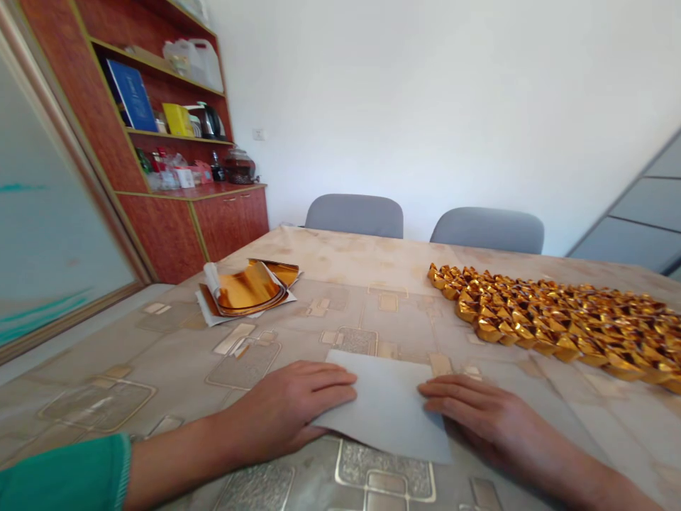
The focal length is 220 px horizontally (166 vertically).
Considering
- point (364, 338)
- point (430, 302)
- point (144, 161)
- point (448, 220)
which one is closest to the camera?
point (364, 338)

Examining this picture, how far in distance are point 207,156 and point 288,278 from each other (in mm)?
1777

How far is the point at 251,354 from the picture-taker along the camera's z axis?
322 millimetres

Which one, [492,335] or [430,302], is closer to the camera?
[492,335]

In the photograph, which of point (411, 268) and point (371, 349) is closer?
point (371, 349)

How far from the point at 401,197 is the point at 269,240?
1.219 meters

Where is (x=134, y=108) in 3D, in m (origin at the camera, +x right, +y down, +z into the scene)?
(-0.935, -0.891, 1.044)

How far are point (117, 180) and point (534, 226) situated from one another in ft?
6.163

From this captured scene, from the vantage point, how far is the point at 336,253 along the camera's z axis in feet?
2.151

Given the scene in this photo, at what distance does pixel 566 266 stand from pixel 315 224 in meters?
0.897

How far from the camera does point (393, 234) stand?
927 mm

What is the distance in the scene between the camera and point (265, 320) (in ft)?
1.260

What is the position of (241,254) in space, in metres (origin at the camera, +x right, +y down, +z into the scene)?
(-0.271, -0.005, 0.631)

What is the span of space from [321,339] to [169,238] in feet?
4.556

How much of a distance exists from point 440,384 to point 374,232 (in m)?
0.731

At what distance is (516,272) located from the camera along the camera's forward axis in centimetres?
62.3

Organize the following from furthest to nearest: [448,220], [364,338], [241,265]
[448,220], [241,265], [364,338]

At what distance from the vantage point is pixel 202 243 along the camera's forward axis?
129.7cm

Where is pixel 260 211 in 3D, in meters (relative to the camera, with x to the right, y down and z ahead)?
(-0.660, -0.484, 1.881)

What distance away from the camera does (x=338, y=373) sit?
0.882 feet

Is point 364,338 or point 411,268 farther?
point 411,268

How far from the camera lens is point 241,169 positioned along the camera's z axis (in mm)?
1642

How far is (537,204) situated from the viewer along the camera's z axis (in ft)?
5.216
